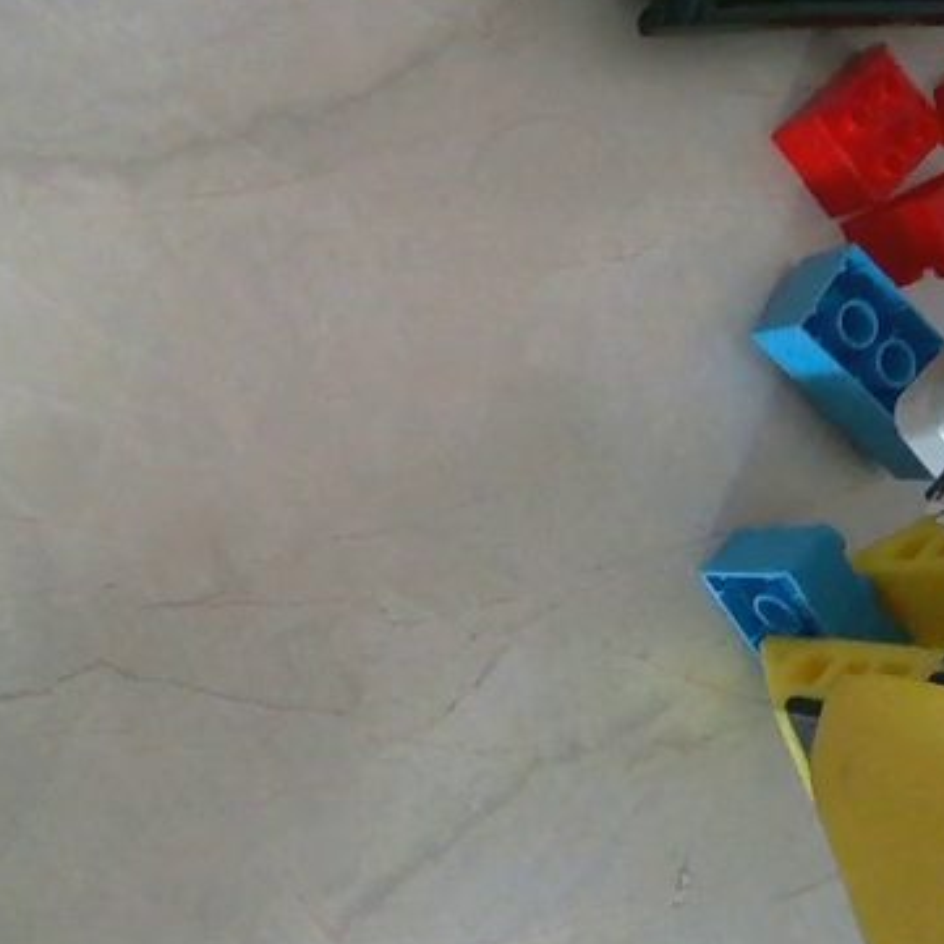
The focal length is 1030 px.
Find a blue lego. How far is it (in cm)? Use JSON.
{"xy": [848, 338], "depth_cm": 27.5}
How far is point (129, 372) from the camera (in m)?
0.243
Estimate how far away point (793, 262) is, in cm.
30.0
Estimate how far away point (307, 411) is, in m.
0.254
